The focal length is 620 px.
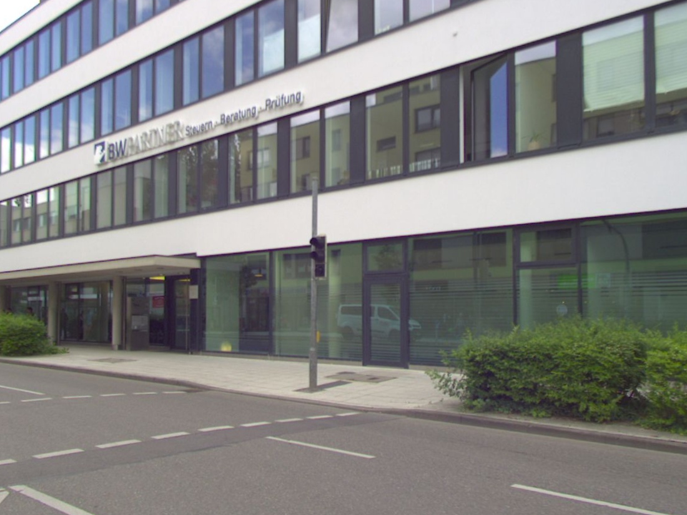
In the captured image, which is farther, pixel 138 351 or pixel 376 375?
pixel 138 351

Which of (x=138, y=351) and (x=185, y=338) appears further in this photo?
(x=185, y=338)

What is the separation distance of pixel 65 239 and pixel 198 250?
9.05m

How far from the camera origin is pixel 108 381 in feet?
45.0

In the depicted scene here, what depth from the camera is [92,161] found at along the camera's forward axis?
24781 millimetres

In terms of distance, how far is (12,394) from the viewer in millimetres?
10301

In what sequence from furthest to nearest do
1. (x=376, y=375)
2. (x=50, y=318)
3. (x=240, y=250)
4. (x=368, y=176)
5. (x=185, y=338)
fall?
(x=50, y=318) > (x=185, y=338) > (x=240, y=250) > (x=368, y=176) > (x=376, y=375)

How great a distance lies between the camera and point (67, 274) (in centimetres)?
2308

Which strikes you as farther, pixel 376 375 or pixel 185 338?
pixel 185 338

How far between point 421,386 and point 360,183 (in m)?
5.93

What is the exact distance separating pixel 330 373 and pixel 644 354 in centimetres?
751

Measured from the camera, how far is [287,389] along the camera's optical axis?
40.5ft

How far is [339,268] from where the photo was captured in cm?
4559

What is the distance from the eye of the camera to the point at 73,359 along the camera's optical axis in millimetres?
18653

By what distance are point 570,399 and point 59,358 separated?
1644cm

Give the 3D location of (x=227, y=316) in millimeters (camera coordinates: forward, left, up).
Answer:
(65191, 12411, -6121)

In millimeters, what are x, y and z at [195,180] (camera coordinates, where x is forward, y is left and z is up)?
(23864, 5734, 2906)

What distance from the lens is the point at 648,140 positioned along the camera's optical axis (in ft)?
39.8

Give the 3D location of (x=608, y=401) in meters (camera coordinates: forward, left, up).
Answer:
(8.88, -3.66, -1.95)

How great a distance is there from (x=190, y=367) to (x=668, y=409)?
36.5 feet

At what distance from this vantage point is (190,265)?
19.9 meters

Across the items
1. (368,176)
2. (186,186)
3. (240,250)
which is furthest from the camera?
(186,186)

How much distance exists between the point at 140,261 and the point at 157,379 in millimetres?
6511
